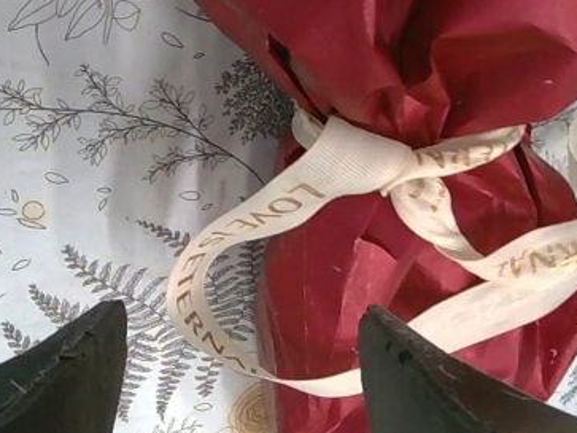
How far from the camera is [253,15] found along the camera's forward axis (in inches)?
5.44

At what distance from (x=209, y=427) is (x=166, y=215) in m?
0.118

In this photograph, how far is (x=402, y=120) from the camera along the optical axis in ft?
0.579

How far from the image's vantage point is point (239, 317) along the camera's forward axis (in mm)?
276

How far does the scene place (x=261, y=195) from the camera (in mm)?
173

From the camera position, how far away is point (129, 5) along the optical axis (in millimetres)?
201

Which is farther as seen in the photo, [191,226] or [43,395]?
[191,226]

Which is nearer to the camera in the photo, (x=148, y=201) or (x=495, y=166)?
(x=495, y=166)

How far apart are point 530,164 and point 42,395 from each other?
0.608 ft

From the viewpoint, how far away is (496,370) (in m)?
0.247

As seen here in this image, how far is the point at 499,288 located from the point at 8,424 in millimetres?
192

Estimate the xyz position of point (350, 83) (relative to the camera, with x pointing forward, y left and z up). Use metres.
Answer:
(0.148, -0.014, 0.031)

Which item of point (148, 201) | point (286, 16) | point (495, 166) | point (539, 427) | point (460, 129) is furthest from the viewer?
point (148, 201)

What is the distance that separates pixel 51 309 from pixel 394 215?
134 millimetres

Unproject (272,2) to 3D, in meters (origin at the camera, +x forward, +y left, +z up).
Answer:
(0.134, 0.004, 0.046)

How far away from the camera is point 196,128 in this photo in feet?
0.755

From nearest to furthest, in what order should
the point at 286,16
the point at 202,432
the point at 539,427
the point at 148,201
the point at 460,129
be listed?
the point at 539,427, the point at 286,16, the point at 460,129, the point at 148,201, the point at 202,432

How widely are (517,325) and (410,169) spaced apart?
0.098 metres

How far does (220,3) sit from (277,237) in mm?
81

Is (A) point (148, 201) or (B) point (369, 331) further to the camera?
(A) point (148, 201)

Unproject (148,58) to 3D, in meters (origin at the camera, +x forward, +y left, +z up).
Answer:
(0.211, 0.048, 0.054)

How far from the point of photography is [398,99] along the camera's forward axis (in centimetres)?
16.4

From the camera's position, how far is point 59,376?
9.5cm
